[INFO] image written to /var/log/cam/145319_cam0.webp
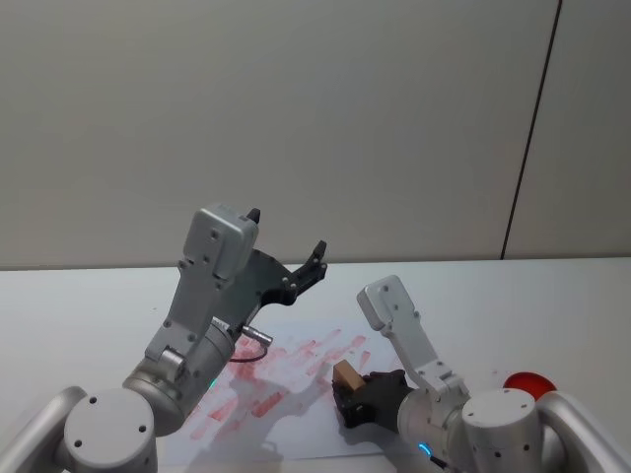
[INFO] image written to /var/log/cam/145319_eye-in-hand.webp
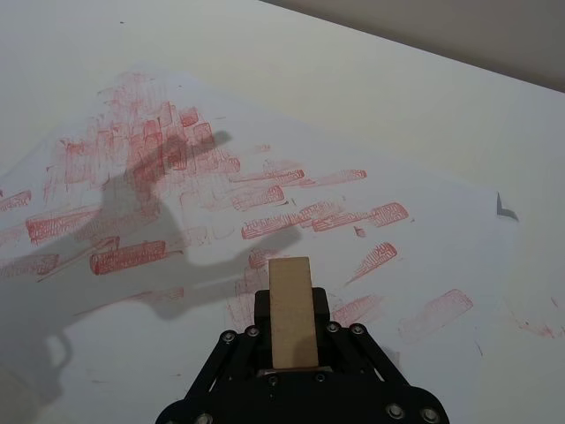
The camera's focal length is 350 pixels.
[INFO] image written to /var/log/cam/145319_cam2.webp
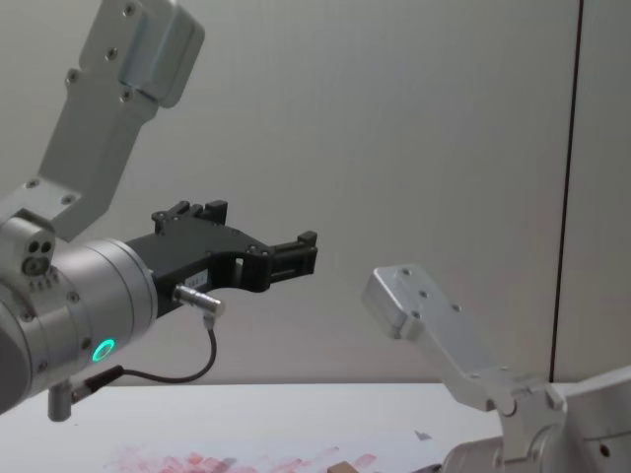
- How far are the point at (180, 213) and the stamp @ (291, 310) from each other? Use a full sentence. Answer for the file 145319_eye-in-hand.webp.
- As the crow flies, the point at (180, 213) to the stamp @ (291, 310) is 3.8 inches.
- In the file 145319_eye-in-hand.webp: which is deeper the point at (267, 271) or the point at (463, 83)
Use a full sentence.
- Of the point at (267, 271) and the point at (463, 83), the one with the larger depth is the point at (463, 83).
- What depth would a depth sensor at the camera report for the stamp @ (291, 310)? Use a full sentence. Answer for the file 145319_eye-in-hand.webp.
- The stamp @ (291, 310) sits 5.8 inches from the camera.
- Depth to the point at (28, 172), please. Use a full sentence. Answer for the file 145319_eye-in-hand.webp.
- The estimated depth of the point at (28, 172) from the camera is 8.9 inches.
